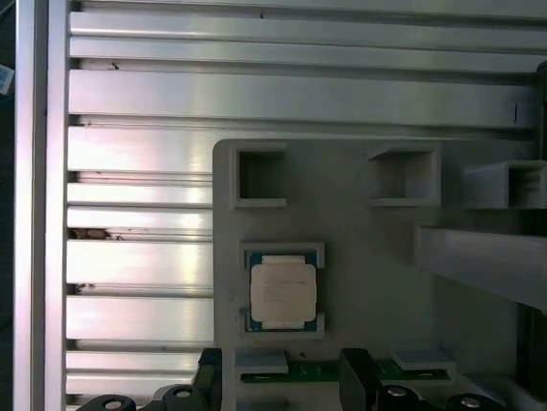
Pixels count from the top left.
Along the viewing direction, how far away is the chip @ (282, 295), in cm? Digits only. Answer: 25.0
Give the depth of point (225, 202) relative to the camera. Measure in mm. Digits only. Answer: 262
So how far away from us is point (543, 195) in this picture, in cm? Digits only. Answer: 23.8
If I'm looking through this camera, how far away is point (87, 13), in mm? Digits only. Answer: 264
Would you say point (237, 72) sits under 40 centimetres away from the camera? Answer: Yes
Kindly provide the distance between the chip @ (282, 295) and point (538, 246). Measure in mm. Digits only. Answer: 145
